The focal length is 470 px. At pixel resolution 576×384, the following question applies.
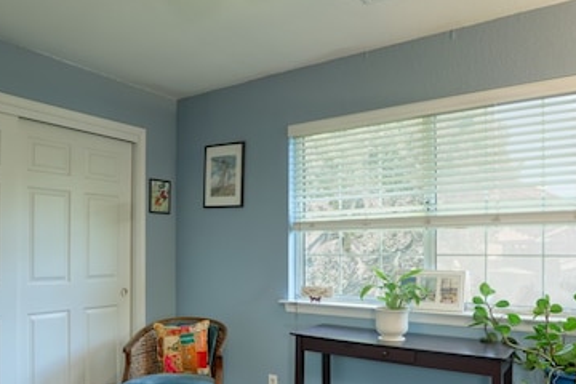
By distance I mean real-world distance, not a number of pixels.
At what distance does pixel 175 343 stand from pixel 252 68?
6.35 feet

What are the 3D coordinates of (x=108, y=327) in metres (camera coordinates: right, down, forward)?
(-1.32, 0.99, 3.23)

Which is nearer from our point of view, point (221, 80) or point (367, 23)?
point (367, 23)

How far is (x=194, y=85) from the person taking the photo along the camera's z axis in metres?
3.56

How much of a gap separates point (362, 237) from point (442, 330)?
2.44 ft

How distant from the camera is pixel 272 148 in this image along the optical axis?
335 cm

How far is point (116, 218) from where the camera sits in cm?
338

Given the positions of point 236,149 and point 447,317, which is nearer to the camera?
point 447,317

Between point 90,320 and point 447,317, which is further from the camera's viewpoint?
point 90,320

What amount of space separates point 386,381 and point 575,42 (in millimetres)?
2047

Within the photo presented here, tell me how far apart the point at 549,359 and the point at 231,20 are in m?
2.30

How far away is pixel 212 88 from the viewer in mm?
3647

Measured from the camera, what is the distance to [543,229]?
8.24ft

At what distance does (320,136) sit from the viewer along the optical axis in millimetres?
3196

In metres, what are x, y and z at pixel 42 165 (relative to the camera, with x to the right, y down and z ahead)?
(-1.60, -0.16, 2.96)

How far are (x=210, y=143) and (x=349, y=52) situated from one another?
126cm

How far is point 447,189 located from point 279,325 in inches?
55.8

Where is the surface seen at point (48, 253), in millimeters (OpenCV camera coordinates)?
(-1574, 407, 2927)

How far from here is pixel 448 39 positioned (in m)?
2.78

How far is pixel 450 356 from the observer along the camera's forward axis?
7.32 ft

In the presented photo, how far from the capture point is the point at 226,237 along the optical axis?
11.4 ft
